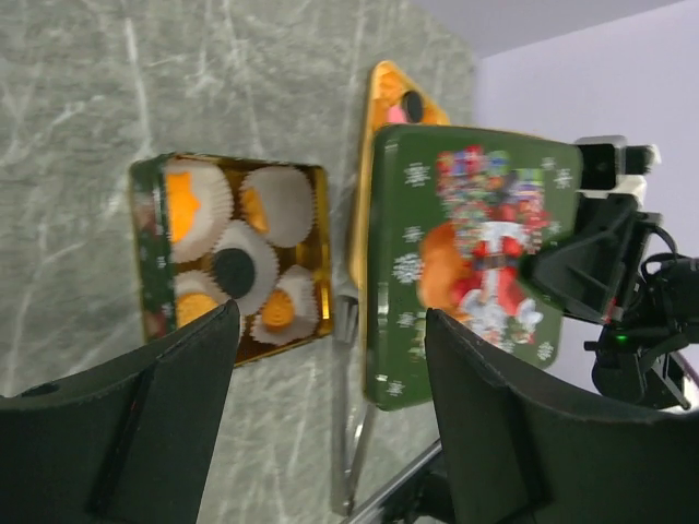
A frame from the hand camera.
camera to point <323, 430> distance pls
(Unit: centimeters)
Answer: 50.8 cm.
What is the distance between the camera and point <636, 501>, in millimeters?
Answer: 47 mm.
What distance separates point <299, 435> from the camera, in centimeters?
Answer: 47.7 cm.
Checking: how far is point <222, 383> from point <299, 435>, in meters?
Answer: 0.378 m.
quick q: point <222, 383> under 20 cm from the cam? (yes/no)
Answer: Yes.
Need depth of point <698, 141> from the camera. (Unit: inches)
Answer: 25.6 in.
